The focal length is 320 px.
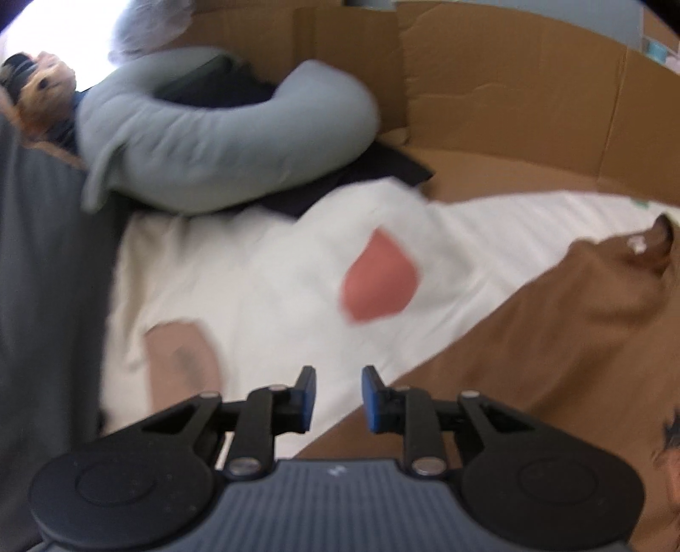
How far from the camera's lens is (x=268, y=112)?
0.209 meters

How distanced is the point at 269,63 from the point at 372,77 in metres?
0.134

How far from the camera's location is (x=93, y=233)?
0.195m

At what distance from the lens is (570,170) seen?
1.120 ft

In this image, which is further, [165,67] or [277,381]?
[165,67]

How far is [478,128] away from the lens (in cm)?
35.7

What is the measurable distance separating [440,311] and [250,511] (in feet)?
0.685

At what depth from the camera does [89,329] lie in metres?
0.198

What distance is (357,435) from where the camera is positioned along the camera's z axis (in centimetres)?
16.3

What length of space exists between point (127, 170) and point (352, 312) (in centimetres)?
20.2

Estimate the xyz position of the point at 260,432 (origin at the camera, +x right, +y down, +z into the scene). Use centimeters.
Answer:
(-1.9, 3.4, 7.2)

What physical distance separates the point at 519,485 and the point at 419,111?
0.440 m

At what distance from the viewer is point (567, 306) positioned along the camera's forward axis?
0.205m

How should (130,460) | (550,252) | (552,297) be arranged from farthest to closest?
1. (550,252)
2. (552,297)
3. (130,460)

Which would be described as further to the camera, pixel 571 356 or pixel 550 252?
pixel 550 252

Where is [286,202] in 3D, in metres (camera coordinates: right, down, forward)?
(-0.042, -0.076, 0.246)

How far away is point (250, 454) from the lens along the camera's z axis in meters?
0.062

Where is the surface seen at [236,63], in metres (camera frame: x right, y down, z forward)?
(-0.128, -0.295, 0.302)

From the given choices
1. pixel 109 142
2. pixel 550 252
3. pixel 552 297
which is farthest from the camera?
pixel 550 252

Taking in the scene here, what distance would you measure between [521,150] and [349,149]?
0.282 metres

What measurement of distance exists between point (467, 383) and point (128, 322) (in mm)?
268

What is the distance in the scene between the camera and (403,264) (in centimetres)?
22.9
